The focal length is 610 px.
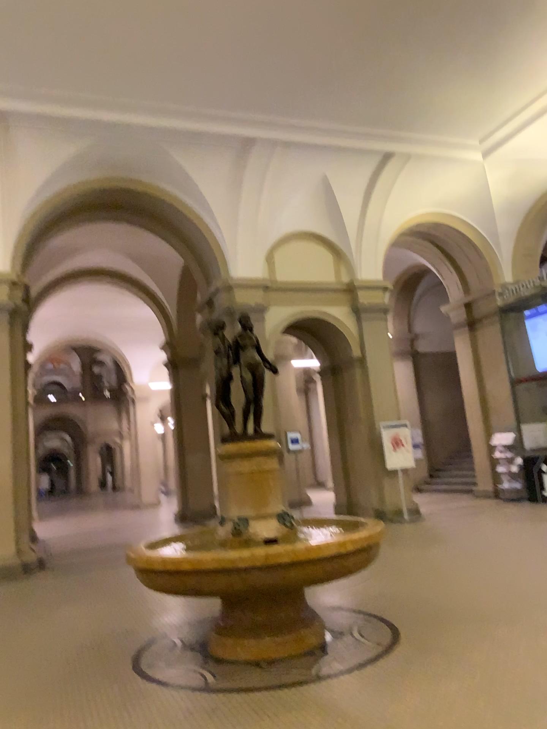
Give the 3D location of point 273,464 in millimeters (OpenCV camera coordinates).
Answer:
(10, 835, 4695)

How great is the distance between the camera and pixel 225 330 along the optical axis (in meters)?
4.83

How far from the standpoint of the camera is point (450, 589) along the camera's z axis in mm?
4723

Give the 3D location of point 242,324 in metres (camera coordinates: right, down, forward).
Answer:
(-0.24, -0.26, 4.88)

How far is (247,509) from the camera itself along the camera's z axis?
15.3 feet

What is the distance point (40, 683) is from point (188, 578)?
120 cm

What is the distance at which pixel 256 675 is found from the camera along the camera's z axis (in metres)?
3.82

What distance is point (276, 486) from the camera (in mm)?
4715

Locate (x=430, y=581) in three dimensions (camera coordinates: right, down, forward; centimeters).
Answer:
(129, 183, 494)

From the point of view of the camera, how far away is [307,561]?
3777 millimetres

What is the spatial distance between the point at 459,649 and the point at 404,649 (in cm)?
34

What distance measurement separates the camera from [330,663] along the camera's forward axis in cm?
387

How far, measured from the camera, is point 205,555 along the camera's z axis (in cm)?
371

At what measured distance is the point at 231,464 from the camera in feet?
15.1
